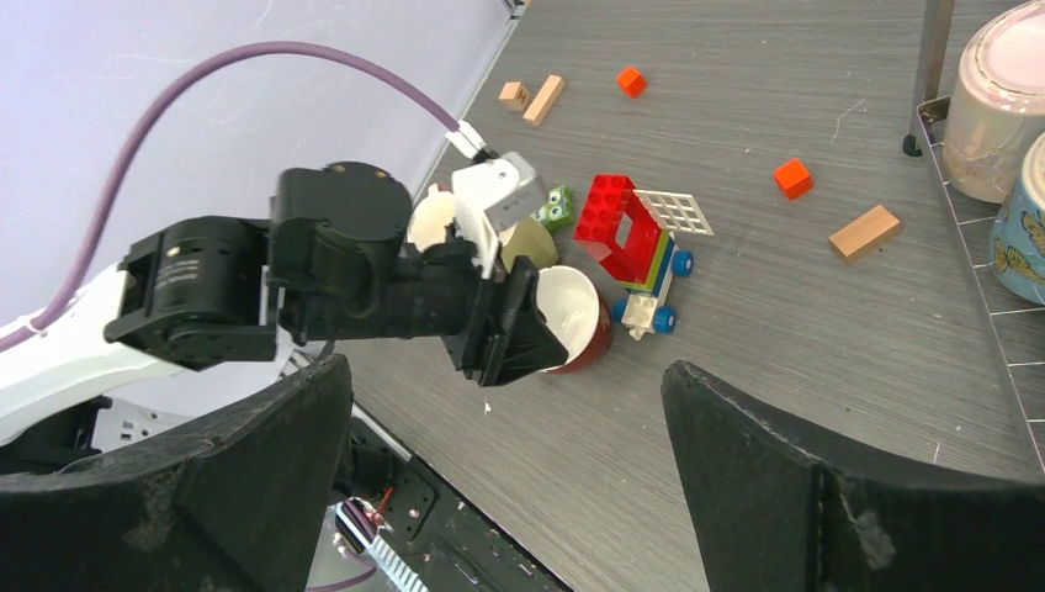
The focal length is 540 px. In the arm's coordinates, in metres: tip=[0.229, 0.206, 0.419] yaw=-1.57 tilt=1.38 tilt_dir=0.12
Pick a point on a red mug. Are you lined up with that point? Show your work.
Red mug: pixel (571, 302)
Spot straight below the gripper: (756, 504)
Error right in the picture ~ -0.141 m
Error up in the picture ~ 0.211 m
Picture right, in the arm's axes = (cos(yaw), sin(yaw)) = (cos(-1.57), sin(-1.57)) = (0.001, -1.000)
Picture up, in the arm's axes = (-sin(yaw), cos(yaw)) = (1.000, 0.001)
Move = error right * picture right + error up * picture up = -0.141 * (0.001, -1.000) + 0.211 * (1.000, 0.001) = (0.211, 0.141) m
Goal = tip + move = (0.229, 0.206) + (0.211, 0.141) = (0.440, 0.347) m
Length of the move = sqrt(0.211**2 + 0.141**2) = 0.254 m
Lined up (within 0.02 m)? 0.254 >= 0.02, so no
